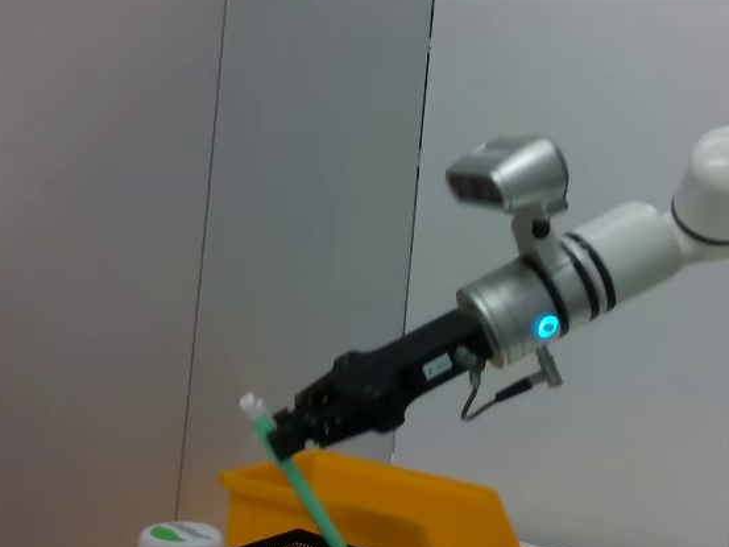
Work out which of the point at 427,143 and the point at 8,264 is closer to the camera. Answer: That would be the point at 8,264.
i need the depth for the point at 231,289
Answer in mm. Answer: About 730mm from the camera.
Please determine whether the point at 255,106 is closer to the camera than the point at 100,106. (yes/no) Answer: No
How far away does the point at 719,334 sit from the point where this was shot (mm)? Answer: Roughly 896mm.
What's the as-the-crow-flies distance from the point at 607,514 to the point at 719,334 (mm)? Answer: It comes to 241mm.
Tell me the distance between the camera and the point at 607,514. Answer in mm. Answer: That's 930mm.
In three-dimensional space, how far apart are the point at 231,289 and the point at 427,143 (mm)? Answer: 419mm
